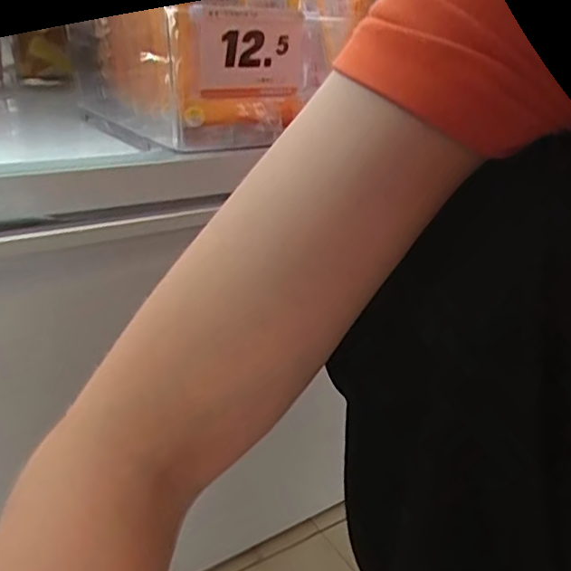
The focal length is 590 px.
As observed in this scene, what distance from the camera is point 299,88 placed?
17.96 inches

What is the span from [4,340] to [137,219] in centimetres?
12.3

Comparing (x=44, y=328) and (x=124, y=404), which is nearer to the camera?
(x=124, y=404)

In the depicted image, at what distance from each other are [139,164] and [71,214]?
0.062 meters

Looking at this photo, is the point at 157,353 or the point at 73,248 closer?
the point at 157,353

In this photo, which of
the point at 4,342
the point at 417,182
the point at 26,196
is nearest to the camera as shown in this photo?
the point at 417,182

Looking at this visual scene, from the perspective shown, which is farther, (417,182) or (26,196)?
(26,196)

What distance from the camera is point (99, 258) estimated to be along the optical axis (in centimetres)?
40.5

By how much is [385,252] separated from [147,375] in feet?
0.302

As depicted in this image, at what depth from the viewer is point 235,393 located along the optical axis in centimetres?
20.1

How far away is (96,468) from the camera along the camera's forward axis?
0.199 metres

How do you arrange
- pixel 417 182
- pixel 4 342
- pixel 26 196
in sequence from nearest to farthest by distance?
pixel 417 182, pixel 26 196, pixel 4 342

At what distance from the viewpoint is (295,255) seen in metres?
0.192

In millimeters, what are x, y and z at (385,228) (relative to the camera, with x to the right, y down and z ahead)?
(32, -18, 192)

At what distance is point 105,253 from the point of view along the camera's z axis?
0.405 meters

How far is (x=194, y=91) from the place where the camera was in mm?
408

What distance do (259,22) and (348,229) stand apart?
10.70 inches

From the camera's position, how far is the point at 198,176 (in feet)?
1.402

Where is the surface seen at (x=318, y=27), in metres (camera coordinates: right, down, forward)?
(0.025, -0.201, 0.461)

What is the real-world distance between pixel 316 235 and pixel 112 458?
10.1 cm

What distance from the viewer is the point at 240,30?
40.2cm

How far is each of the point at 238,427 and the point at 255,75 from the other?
0.292 m

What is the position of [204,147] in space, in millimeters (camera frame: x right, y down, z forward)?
(-58, -99, 427)
